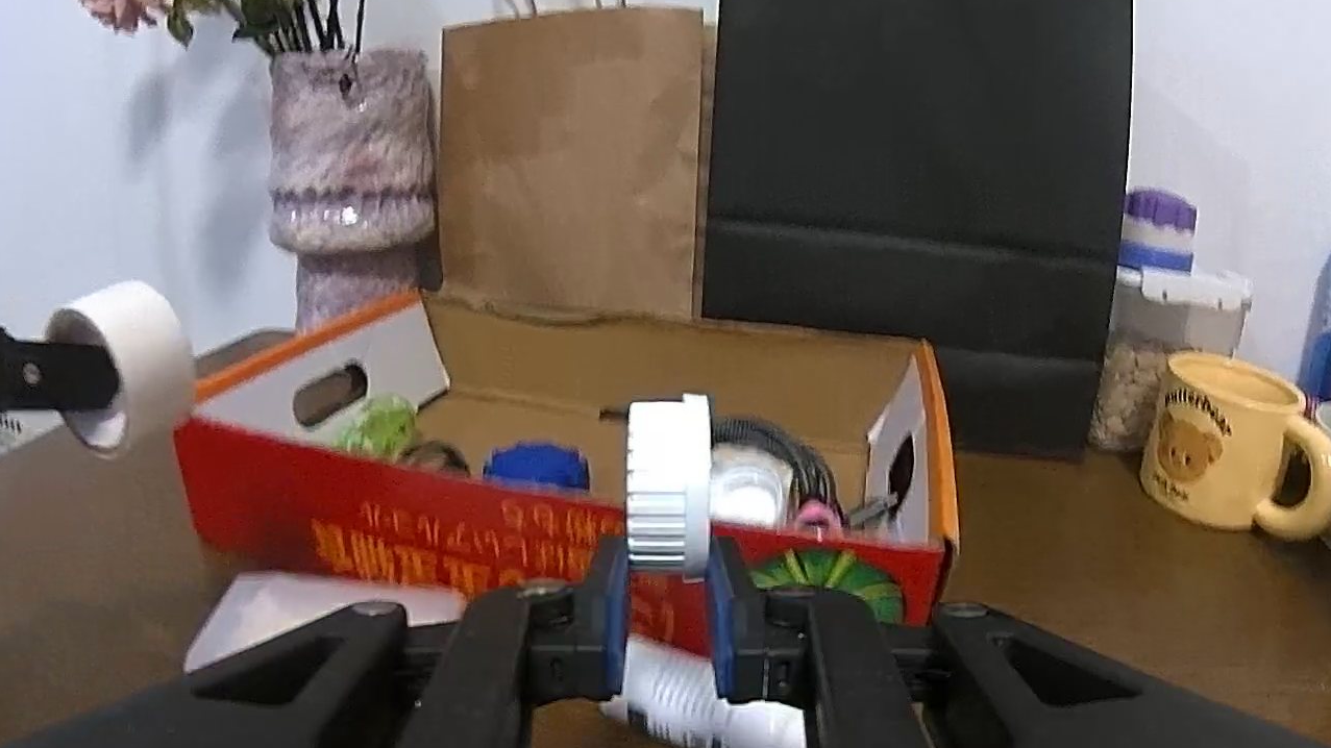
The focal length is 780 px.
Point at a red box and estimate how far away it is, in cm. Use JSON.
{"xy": [551, 537], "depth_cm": 25.6}
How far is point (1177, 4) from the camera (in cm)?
44.2
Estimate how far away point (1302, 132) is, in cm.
44.1
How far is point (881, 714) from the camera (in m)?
0.067
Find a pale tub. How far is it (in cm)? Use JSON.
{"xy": [269, 613], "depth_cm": 22.0}
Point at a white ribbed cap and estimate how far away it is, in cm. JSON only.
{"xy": [670, 489], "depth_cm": 13.2}
